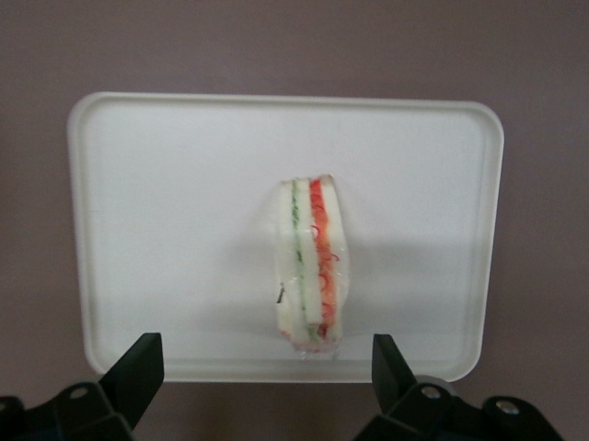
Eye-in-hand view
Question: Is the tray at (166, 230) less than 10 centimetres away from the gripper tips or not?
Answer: nope

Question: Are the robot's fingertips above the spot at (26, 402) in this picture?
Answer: yep

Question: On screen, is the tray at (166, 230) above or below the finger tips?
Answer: above

